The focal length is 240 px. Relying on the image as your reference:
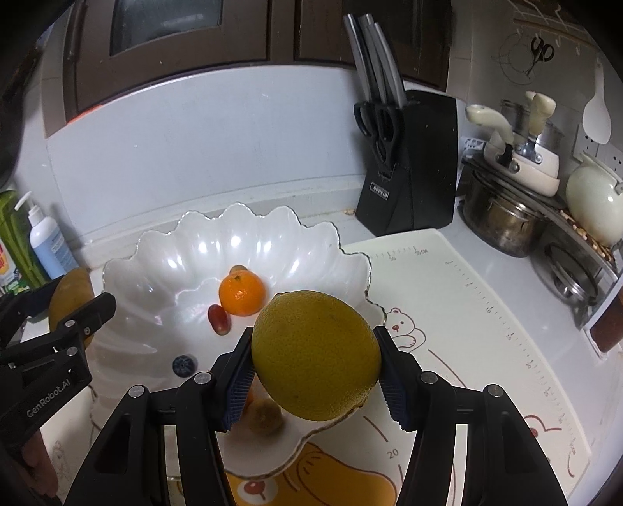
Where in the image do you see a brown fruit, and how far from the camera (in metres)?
(265, 418), 0.135 metres

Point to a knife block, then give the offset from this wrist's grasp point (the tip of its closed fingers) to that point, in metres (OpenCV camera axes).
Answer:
(408, 163), offset (0.119, -0.171, 0.142)

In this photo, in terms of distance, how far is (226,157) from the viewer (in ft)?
0.990

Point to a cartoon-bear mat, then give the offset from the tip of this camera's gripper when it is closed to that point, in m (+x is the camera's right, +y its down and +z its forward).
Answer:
(447, 319), offset (0.155, 0.024, 0.117)

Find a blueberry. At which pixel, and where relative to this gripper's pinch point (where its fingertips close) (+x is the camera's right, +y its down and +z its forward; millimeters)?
(183, 365), offset (-117, 49, 47)

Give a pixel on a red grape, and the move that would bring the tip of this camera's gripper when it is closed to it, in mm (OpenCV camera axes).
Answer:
[219,319], offset (-93, 13, 86)

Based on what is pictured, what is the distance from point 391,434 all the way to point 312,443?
6.6 centimetres

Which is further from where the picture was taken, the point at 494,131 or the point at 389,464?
the point at 494,131

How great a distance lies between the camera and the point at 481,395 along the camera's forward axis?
2.45 inches

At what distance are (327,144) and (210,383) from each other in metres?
0.363

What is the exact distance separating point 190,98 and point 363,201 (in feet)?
0.997

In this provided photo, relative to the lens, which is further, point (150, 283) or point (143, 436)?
point (150, 283)

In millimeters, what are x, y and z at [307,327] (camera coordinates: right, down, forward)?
(-3, 21, 85)

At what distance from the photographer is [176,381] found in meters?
0.175

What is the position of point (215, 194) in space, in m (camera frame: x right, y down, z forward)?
(-0.151, -0.111, 0.332)

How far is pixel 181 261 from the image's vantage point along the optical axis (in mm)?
262

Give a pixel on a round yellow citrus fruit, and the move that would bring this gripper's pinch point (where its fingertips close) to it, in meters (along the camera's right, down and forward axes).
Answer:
(315, 354), offset (-0.001, -0.007, -0.049)

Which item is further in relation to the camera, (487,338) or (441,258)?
(441,258)

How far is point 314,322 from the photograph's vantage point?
86 mm

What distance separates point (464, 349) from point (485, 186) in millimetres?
306

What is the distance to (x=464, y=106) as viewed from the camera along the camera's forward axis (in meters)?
0.345

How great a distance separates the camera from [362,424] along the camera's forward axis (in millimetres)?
167

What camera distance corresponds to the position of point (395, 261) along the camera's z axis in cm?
31.9
